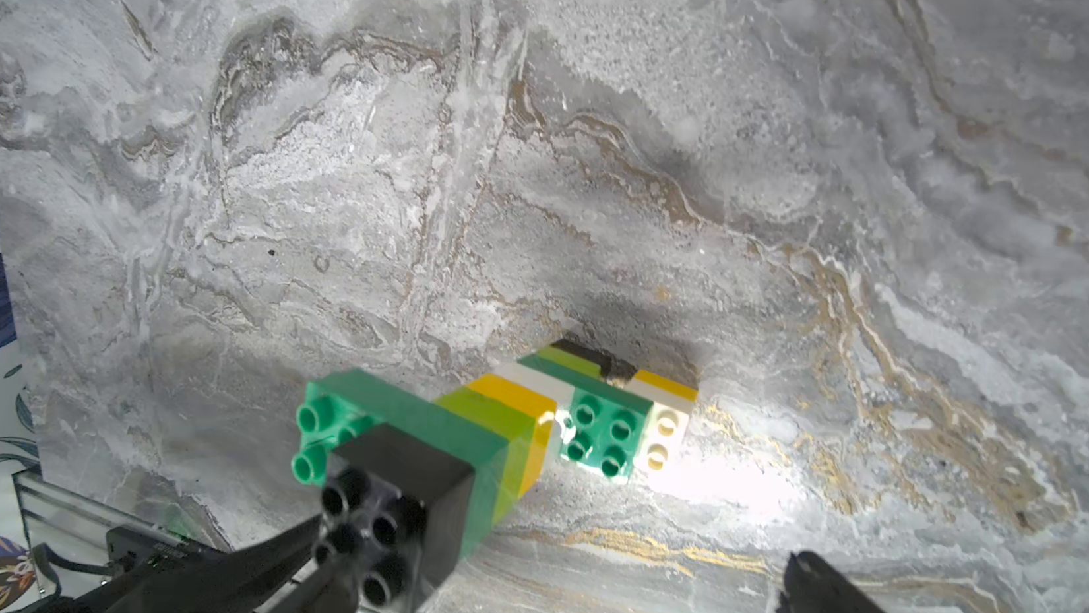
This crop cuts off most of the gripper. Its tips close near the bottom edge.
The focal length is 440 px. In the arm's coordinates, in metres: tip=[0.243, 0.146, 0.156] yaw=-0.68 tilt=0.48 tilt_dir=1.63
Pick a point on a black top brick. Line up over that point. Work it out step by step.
Black top brick: pixel (402, 482)
Spot straight below the gripper: (662, 422)
Offset right in the picture ~ -0.047 m
Offset up in the picture ~ 0.013 m (as if seen from straight overhead; perspective puts the point's pixel below the landing spot)
Picture right, in the arm's axes = (cos(yaw), sin(yaw)) = (cos(-0.68), sin(-0.68)) = (0.778, -0.629)
Picture up, in the arm's axes = (-sin(yaw), cos(yaw)) = (0.629, 0.778)
Move = offset right * picture right + offset up * picture up = -0.047 * (0.778, -0.629) + 0.013 * (0.629, 0.778) = (-0.028, 0.040) m
Target = tip + move = (0.243, 0.146) + (-0.028, 0.040) = (0.215, 0.186) m
Length of the move = sqrt((-0.028)**2 + 0.040**2) = 0.049 m
Already lined up (within 0.02 m)? 0.049 >= 0.02, so no
